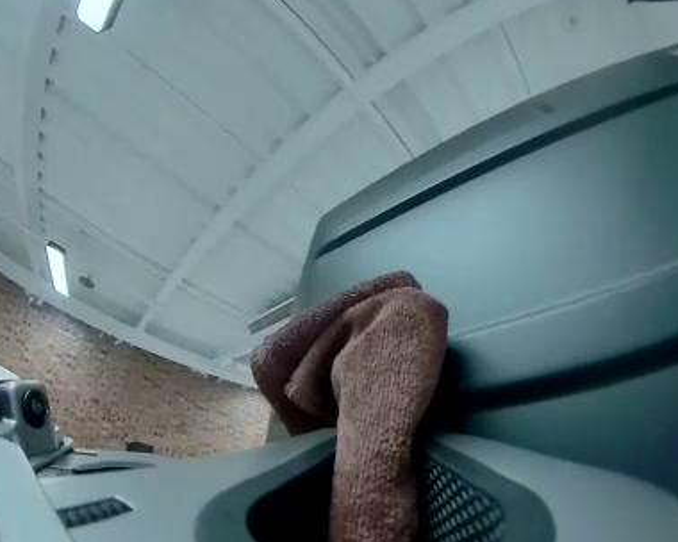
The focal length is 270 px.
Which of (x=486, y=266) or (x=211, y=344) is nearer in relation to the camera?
(x=486, y=266)

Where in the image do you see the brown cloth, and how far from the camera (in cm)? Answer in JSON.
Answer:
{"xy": [361, 373], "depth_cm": 9.1}

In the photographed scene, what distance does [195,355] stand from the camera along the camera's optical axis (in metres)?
3.86

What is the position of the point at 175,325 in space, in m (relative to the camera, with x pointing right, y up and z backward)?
(-2.213, -0.694, -3.398)

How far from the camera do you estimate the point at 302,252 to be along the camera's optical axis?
218.8 cm

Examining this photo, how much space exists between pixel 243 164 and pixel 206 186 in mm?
352

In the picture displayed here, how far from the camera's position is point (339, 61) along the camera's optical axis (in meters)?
1.11

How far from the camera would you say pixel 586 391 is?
0.06 metres

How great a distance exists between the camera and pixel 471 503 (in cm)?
5.3

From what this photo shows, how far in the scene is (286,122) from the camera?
138.4cm

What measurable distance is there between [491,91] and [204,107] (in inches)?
59.36

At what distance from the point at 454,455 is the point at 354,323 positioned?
2.38 inches

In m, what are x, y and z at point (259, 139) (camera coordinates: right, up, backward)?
(-0.468, 0.748, -1.477)

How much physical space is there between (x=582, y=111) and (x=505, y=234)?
0.11 metres

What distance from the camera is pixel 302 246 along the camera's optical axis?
2149mm

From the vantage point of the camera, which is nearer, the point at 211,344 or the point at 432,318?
the point at 432,318

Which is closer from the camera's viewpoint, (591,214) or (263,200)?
(591,214)

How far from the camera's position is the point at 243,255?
2299mm
